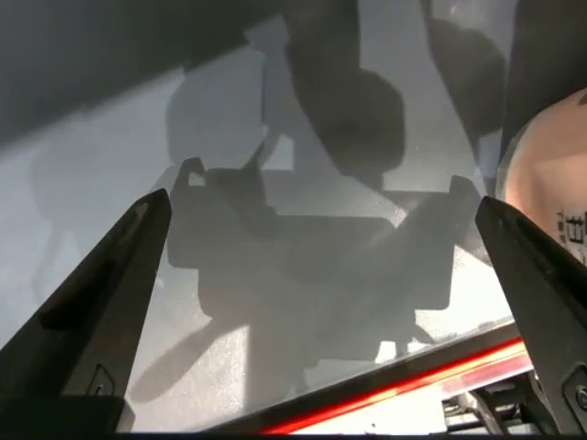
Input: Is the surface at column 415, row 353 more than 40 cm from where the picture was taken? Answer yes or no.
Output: No.
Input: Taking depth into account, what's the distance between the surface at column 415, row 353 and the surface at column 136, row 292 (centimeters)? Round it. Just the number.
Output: 11
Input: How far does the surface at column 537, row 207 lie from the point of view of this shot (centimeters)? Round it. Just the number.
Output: 12
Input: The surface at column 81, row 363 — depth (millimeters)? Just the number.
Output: 74
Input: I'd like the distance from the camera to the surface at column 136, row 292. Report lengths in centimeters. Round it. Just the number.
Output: 10
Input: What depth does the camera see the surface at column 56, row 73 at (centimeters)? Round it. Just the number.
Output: 16
